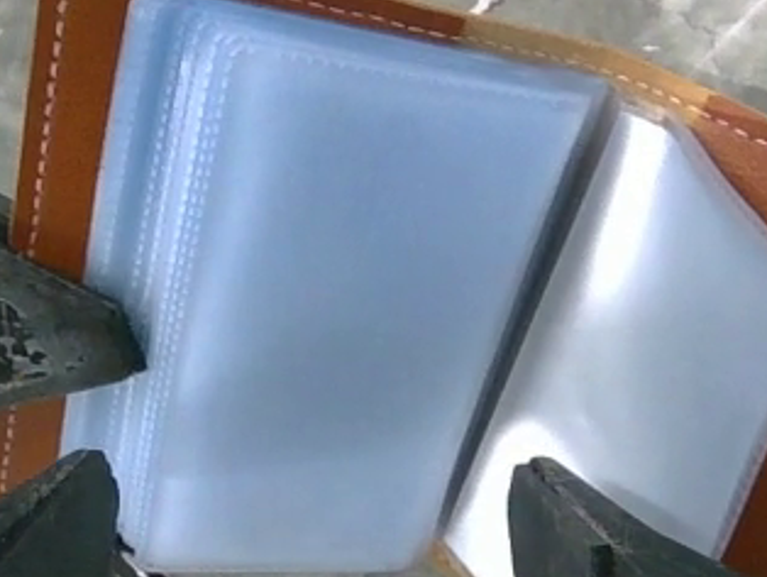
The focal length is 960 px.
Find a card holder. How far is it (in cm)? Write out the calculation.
Position in the image: (326, 196)
Edge pixels: (88, 262), (496, 348)
Span in the image = √((496 − 88)² + (348 − 262)²) = 417 px
Actual span ≈ 6.3 cm
Depth = focal length × actual span / span in the image = 960 × 6.3 / 417 = 14.5 cm
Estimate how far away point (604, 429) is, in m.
0.14
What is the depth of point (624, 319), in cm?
13.5
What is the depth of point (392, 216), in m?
0.14
